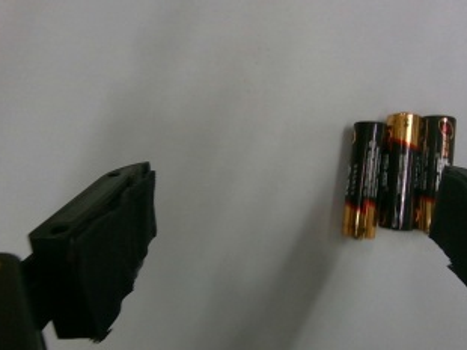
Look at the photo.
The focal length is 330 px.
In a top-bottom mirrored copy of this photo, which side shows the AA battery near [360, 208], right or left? Right.
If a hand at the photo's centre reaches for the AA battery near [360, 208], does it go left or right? Right.
